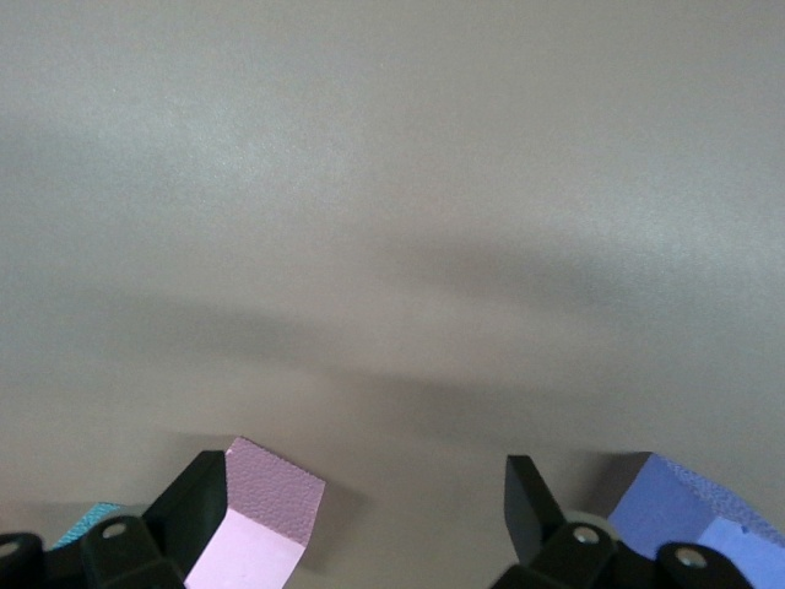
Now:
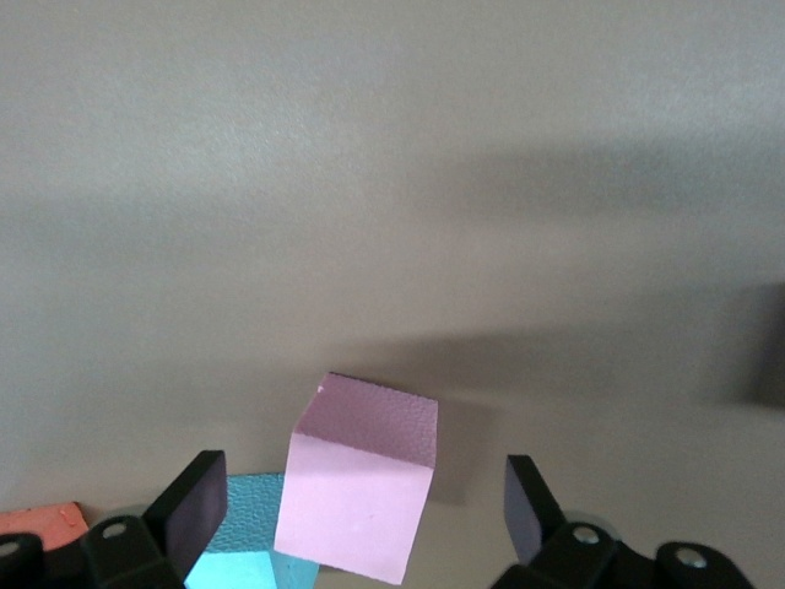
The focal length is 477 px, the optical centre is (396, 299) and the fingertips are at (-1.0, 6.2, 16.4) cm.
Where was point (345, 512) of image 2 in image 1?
[221, 568]
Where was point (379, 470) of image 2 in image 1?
[261, 539]
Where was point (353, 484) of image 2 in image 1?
[235, 546]
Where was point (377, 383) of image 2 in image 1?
[278, 455]
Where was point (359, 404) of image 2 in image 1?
[260, 473]
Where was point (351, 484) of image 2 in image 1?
[233, 546]
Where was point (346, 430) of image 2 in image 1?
[243, 497]
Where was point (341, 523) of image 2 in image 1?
[215, 577]
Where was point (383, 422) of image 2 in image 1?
[275, 495]
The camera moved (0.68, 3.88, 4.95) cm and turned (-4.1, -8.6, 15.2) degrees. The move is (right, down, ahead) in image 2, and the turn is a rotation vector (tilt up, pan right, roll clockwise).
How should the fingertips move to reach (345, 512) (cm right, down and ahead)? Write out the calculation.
In image 1: (221, 568)
Lens distortion: small, but the point shifts too little to triangulate reliably
Depth by eye ≈ 20.0 cm
Right of the camera = (x - centre x) × depth / focal length = (345 - 396) × 20.0 / 477 = -2.1 cm
Down from the camera = (y - centre y) × depth / focal length = (512 - 299) × 20.0 / 477 = 8.9 cm
Offset = (right, down, depth) - fingertips = (-2.1, 8.9, 20.0) - (-1.0, 6.2, 16.4) = (-1.1, 2.7, 3.6) cm
Between the fingers? no
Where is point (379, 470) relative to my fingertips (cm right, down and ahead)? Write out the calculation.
In image 1: (261, 539)
Lens distortion: small
Without the rotation = (261, 539) rotated by (4.1, 8.6, -15.2) degrees = (397, 510)
Parallax in y = 510 - 470 = 40 px
Pixels from centre = 510 - 299 = 211 px
Depth = (focal length × move down - pixels from centre × move ahead) / parallax = (477 × 3.88 - 211 × 4.95) / 40 = (1850.76 - 1044.45) / 40 = 806.31 / 40 = 20.2 cm
Right of the camera = (x - centre x) × depth / focal length = (379 - 396) × 20.2 / 477 = -0.7 cm
Down from the camera = (y - centre y) × depth / focal length = (470 - 299) × 20.2 / 477 = 7.2 cm
Offset = (right, down, depth) - fingertips = (-0.7, 7.2, 20.2) - (-1.0, 6.2, 16.4) = (0.3, 1.0, 3.8) cm
Between the fingers? no
